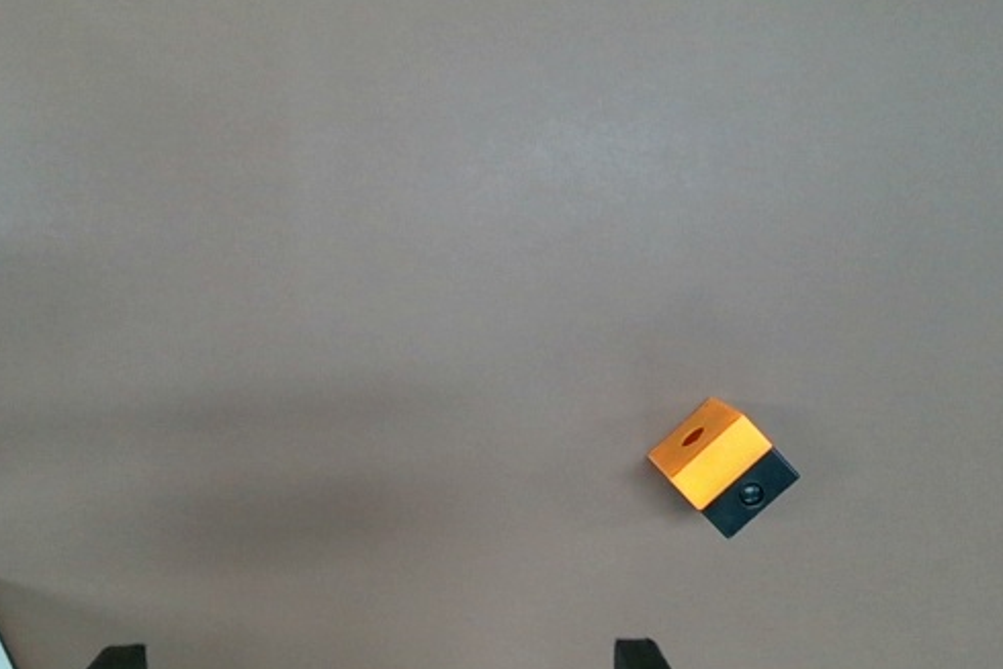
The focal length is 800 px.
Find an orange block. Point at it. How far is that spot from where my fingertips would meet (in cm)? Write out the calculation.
Where the fingertips would meet: at (382, 655), depth: about 16.4 cm
Orange block: at (713, 447), depth: about 57.6 cm
Ahead = object depth - fingertip depth = 57.6 - 16.4 = 41.2 cm
Right of the fingertips: about 21.4 cm
Down from the fingertips: about -0.2 cm
Straight-line distance = sqrt(ahead^2 + right^2 + down^2) = sqrt(41.2^2 + 21.4^2 + (-0.2)^2) = 46.4 cm
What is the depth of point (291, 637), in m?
0.686
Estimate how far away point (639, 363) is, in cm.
64.3
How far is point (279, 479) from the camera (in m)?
0.665
